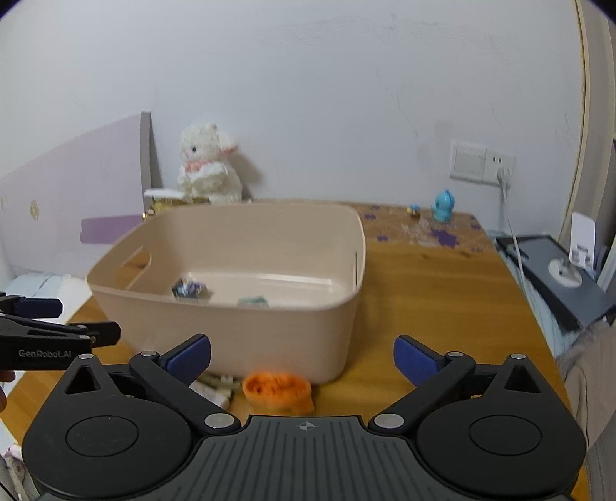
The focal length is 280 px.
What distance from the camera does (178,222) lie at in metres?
0.404

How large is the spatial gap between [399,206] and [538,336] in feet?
1.496

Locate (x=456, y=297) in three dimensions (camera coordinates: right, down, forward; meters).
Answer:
(0.222, 0.038, 0.382)

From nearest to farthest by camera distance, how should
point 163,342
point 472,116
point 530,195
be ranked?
point 163,342, point 472,116, point 530,195

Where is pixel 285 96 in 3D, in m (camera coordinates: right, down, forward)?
(-0.046, -0.403, 0.579)

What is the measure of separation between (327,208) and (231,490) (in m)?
0.353

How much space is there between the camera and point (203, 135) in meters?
0.572

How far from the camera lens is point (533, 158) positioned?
20.20 inches

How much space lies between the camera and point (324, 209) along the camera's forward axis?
369 mm

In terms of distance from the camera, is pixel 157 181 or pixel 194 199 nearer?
pixel 194 199

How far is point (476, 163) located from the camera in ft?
1.853

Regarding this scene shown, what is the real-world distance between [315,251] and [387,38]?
50.7cm

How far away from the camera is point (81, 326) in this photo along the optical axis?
0.151m

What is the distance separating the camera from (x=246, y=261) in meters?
0.428

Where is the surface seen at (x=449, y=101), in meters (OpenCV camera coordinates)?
(0.324, -0.380, 0.507)

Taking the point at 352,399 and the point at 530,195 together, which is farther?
the point at 530,195

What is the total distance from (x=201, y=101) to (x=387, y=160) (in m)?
0.487

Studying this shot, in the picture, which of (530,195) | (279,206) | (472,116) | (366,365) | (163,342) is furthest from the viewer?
(530,195)

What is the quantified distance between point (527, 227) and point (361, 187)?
482 mm

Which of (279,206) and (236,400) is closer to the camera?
(236,400)

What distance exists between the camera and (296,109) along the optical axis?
0.593m

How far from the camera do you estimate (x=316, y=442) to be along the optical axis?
0.168 ft

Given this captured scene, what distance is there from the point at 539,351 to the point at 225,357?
38.4 cm
